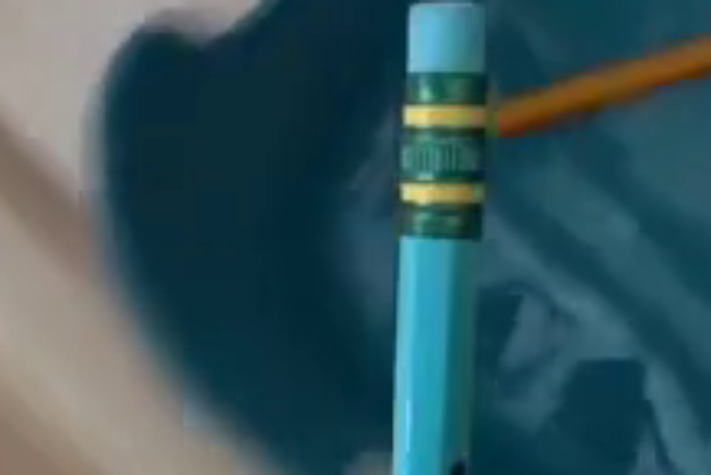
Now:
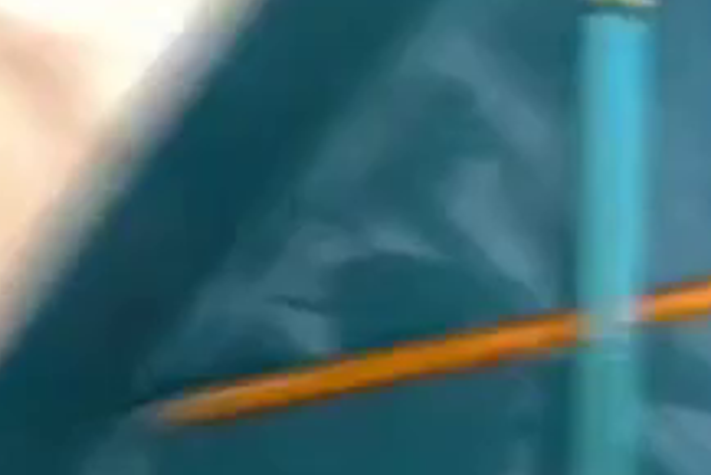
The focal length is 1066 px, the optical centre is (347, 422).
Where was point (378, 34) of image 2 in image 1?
out of view
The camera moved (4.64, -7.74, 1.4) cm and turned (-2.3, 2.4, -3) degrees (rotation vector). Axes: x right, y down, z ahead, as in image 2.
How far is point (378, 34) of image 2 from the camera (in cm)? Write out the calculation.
In image 1: out of view, so can't triangulate
Depth ≈ 22.7 cm
